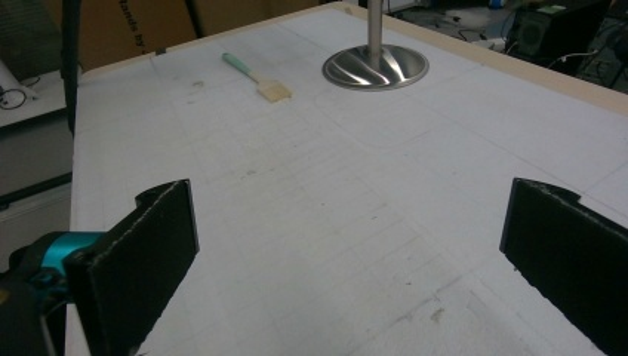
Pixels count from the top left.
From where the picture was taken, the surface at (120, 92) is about forty-eight centimetres away.
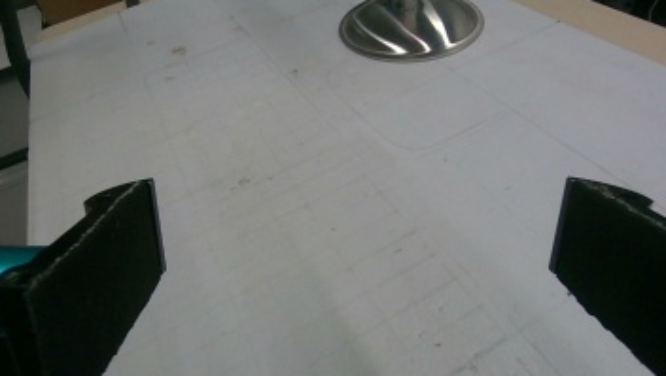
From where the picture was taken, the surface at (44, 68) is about forty-seven centimetres away.
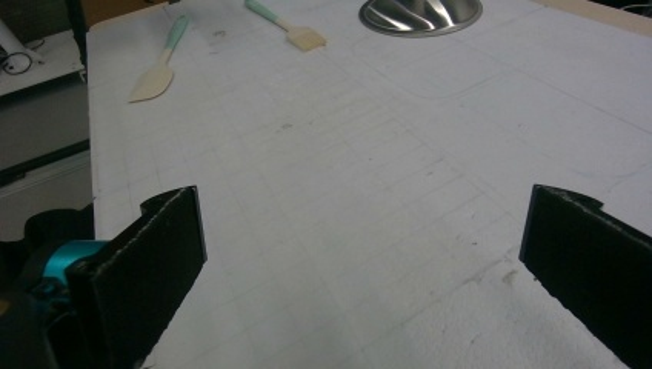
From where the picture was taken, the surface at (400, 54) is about thirty-five centimetres away.
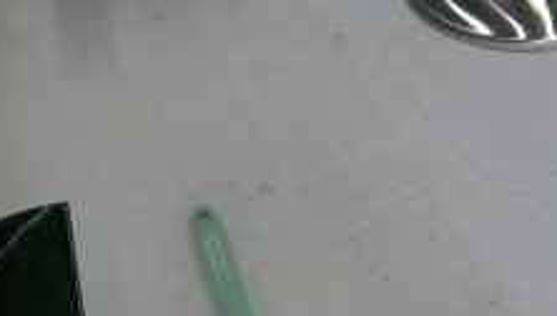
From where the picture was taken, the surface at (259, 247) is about twenty-eight centimetres away.
